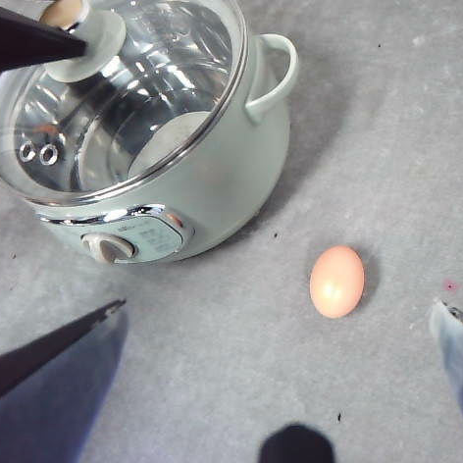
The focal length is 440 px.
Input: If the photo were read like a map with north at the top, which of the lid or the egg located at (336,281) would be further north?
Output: the lid
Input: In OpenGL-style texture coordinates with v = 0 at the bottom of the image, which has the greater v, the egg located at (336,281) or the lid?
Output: the lid
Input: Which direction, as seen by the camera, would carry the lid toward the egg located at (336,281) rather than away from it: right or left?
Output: right
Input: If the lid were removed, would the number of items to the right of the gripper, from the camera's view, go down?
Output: no
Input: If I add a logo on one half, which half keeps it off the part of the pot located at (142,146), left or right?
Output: right
